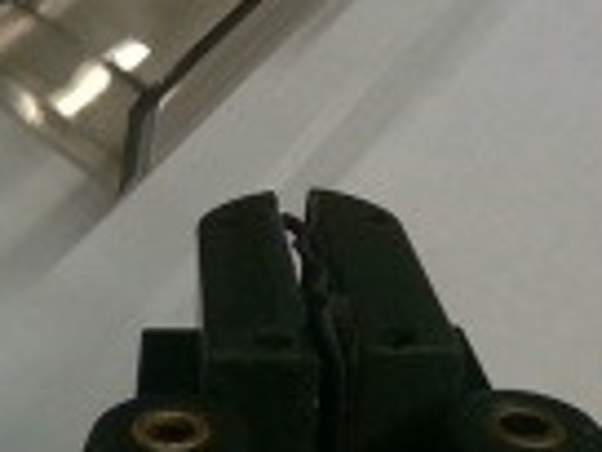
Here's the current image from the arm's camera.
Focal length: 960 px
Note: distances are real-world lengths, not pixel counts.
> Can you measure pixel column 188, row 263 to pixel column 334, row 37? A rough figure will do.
3in
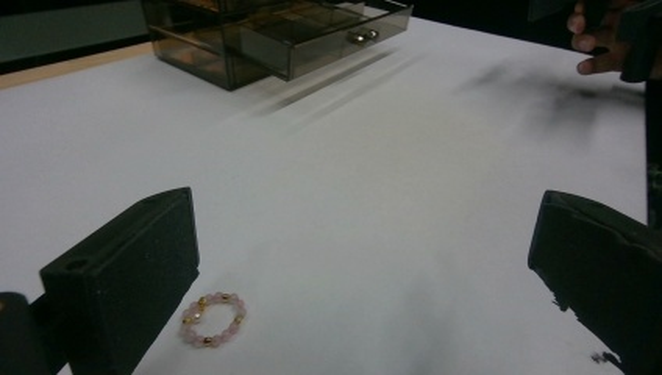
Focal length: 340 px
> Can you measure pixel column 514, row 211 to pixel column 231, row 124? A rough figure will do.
9in
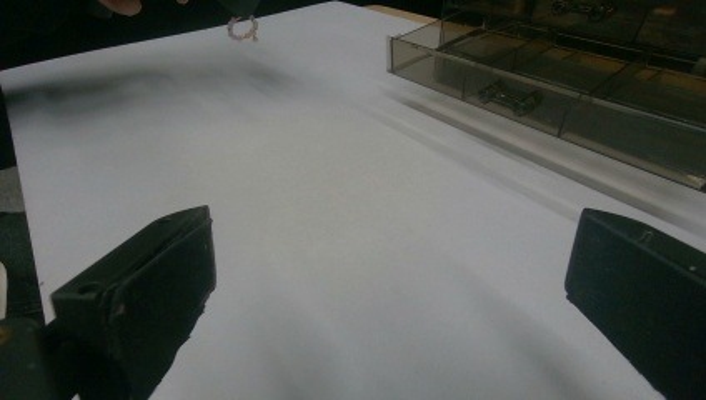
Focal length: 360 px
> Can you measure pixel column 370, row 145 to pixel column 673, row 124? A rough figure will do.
7in
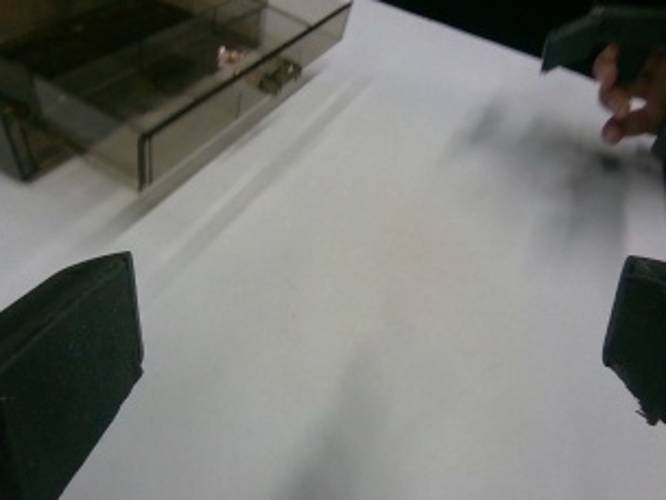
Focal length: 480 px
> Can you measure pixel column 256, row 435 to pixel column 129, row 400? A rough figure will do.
2in
